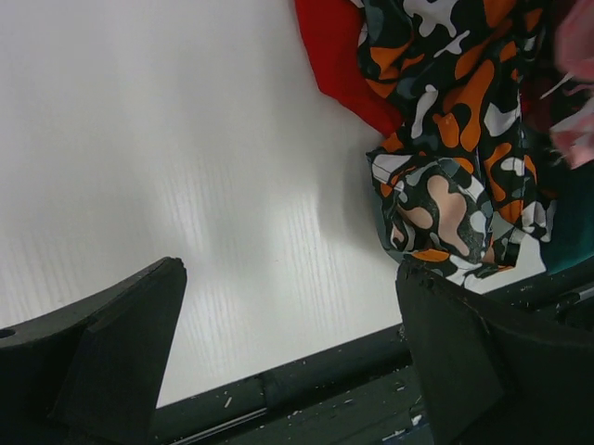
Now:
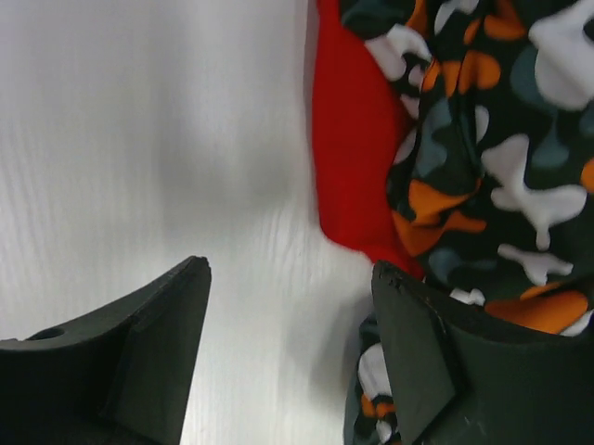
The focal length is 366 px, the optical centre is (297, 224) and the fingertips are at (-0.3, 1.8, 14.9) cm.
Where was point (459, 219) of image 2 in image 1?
[408, 61]
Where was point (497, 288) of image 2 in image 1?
[439, 75]
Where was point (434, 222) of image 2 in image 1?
[395, 74]
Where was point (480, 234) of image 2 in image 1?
[422, 59]
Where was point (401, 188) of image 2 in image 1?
[366, 57]
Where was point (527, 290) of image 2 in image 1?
[456, 63]
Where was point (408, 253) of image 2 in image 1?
[383, 97]
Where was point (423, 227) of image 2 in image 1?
[389, 81]
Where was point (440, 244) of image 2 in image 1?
[400, 79]
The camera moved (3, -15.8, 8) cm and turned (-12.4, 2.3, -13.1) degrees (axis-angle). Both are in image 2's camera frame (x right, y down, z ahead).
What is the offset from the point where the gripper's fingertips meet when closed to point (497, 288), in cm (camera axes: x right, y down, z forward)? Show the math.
Match in image 1: (439, 75)
Lens distortion: small
With the camera's turn undone = (439, 75) rotated by (12.4, -2.3, 13.1) degrees = (479, 17)
Parallax in y = 17 - 288 = -271 px
Pixels from centre = 17 - 224 = -207 px
Depth = (focal length * move down - pixels from centre * move ahead) / parallax = (366 * (-15.8) - (-207) * 8) / (-271) = (-5782.8 - (-1656)) / (-271) = -4126.8 / (-271) = 15.2 cm
Right of the camera = (x - centre x) * depth / focal length = (497 - 297) * 15.2 / 366 = 8.3 cm
Down from the camera = (y - centre y) * depth / focal length = (288 - 224) * 15.2 / 366 = 2.7 cm
From the fingertips = (right, down, depth) - fingertips = (8.3, 2.7, 15.2) - (-0.3, 1.8, 14.9) = (8.6, 0.9, 0.3) cm
If I closed now, would that point be between the fingertips? no
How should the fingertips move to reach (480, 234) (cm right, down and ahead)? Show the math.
Match in image 1: (422, 59)
Lens distortion: small
With the camera's turn undone = (422, 59) rotated by (12.4, -2.3, 13.1) degrees = (467, -7)
Parallax in y = -7 - 234 = -241 px
Pixels from centre = -7 - 224 = -231 px
Depth = (focal length * move down - pixels from centre * move ahead) / parallax = (366 * (-15.8) - (-231) * 8) / (-241) = (-5782.8 - (-1848)) / (-241) = -3934.8 / (-241) = 16.3 cm
Right of the camera = (x - centre x) * depth / focal length = (480 - 297) * 16.3 / 366 = 8.2 cm
Down from the camera = (y - centre y) * depth / focal length = (234 - 224) * 16.3 / 366 = 0.4 cm
From the fingertips = (right, down, depth) - fingertips = (8.2, 0.4, 16.3) - (-0.3, 1.8, 14.9) = (8.5, -1.4, 1.4) cm
If I closed now, would that point be between the fingertips? no
